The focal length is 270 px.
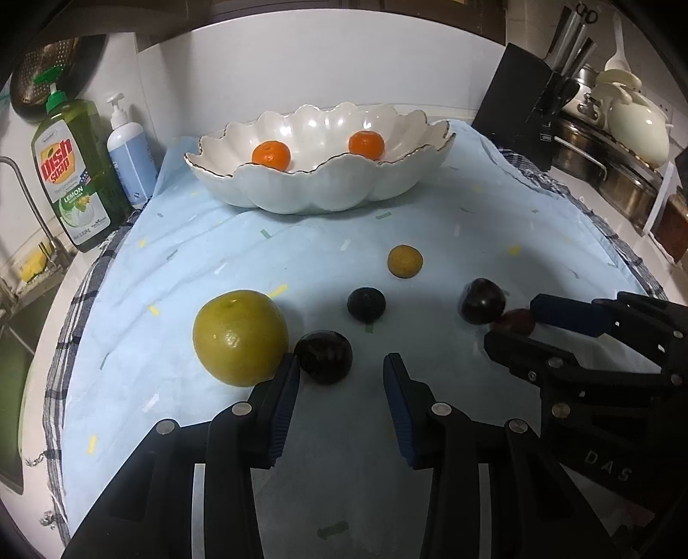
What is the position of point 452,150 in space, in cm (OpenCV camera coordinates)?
(17.1, -21.7, 33.7)

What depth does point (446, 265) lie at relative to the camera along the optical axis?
17.8 centimetres

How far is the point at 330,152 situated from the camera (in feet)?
1.057

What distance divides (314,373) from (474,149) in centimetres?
41.9

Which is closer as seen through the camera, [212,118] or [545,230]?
[545,230]

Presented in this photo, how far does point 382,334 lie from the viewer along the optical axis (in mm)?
145

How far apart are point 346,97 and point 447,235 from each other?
319mm

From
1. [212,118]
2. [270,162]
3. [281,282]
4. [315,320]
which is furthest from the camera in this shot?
[212,118]

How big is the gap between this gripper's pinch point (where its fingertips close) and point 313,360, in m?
0.018

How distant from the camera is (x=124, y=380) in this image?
12.2 centimetres

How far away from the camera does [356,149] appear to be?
283 millimetres

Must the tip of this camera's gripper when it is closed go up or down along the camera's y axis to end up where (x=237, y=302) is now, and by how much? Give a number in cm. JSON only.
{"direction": "up", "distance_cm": 3.0}

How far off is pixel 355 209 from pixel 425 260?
84mm

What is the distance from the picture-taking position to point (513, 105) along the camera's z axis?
0.948 ft

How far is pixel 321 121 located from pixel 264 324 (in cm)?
34.8

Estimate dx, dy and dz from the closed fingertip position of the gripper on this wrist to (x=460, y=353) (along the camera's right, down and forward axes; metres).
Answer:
(0.067, -0.001, 0.003)

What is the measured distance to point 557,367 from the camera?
7.5 cm

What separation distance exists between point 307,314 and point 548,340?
0.158 metres

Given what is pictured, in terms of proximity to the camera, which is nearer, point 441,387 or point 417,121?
point 441,387

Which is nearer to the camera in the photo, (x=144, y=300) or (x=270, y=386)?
(x=270, y=386)

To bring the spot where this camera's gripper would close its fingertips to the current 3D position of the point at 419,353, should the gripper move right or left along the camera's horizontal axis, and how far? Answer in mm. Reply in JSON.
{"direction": "right", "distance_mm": 42}

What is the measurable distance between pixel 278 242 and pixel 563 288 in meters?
0.234

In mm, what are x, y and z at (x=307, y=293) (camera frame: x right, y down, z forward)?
(-21, 1, 166)

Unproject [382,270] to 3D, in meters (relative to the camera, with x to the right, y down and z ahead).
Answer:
(0.028, -0.015, 0.177)

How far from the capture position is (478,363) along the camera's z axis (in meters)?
0.128

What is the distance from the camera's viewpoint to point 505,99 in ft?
0.974

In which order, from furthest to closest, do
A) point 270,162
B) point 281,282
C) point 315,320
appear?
point 270,162 → point 281,282 → point 315,320
